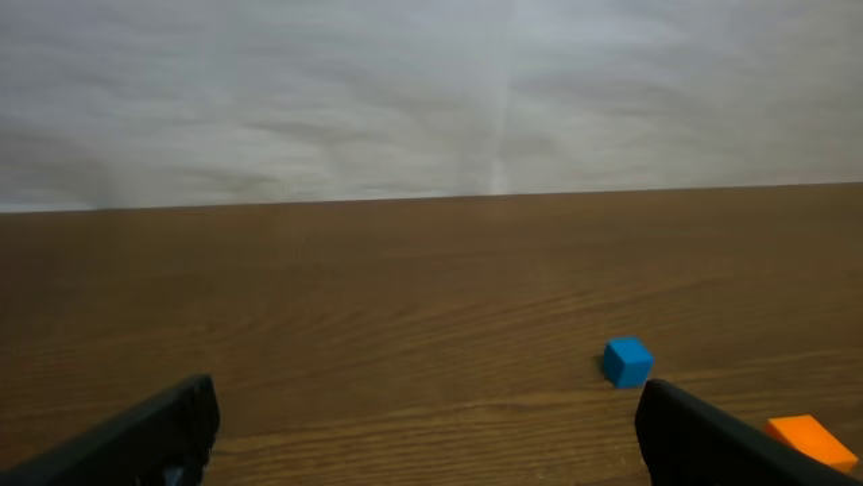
From the hand's current position, the orange cube near [813, 439] is to the right.
The approach-axis offset between the TCP and the orange cube near [813, 439] is 0.100m.
For the jaws to point directly at the orange cube near [813, 439], the camera frame direction is down.
To center on the blue cube near [627, 363], the arm must translate right.
Depth-wise, along the approach, the blue cube near [627, 363] lies in front of the fingers by 0.197m.
